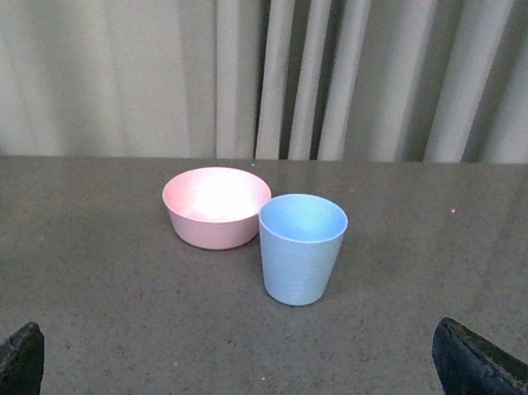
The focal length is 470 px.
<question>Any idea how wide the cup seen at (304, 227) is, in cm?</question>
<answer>around 6.4 cm</answer>
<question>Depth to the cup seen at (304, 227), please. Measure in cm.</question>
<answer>around 45.1 cm</answer>
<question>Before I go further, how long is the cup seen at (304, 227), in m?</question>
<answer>around 0.103 m</answer>
